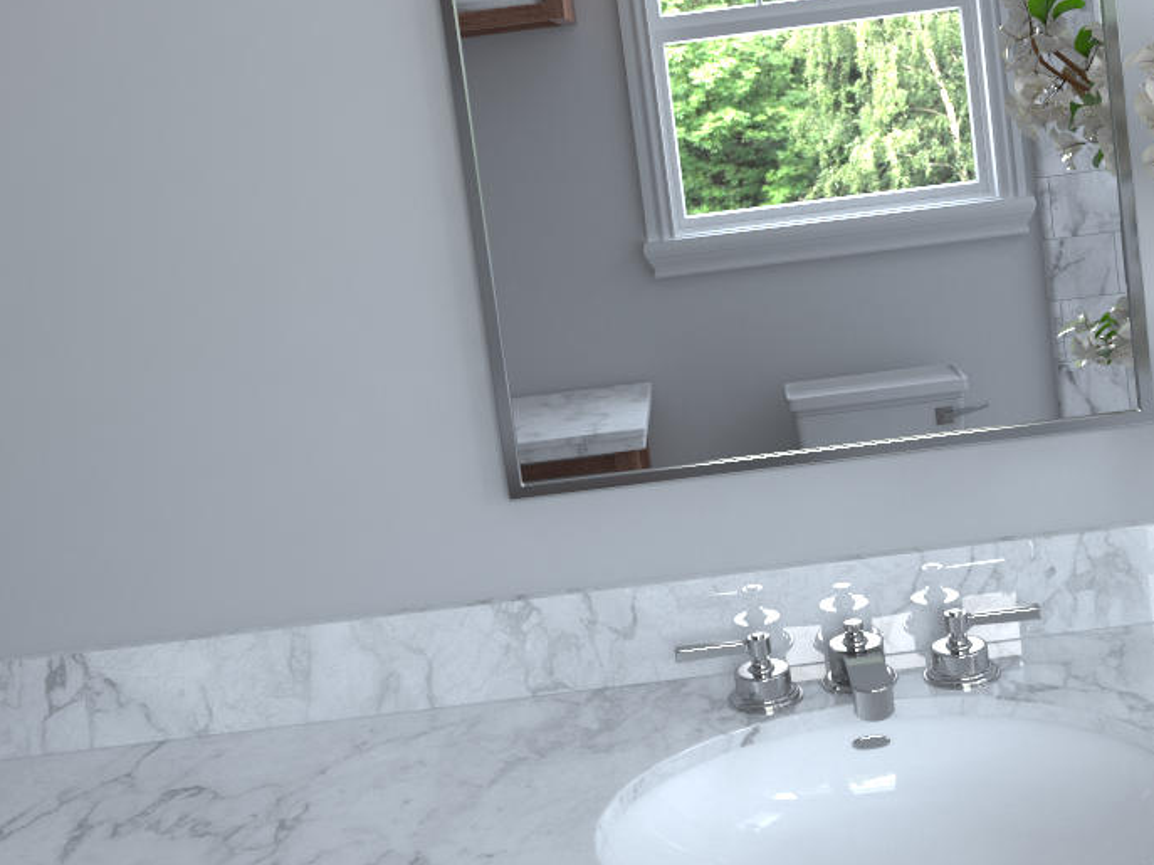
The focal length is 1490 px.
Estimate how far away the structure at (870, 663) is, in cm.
154.0
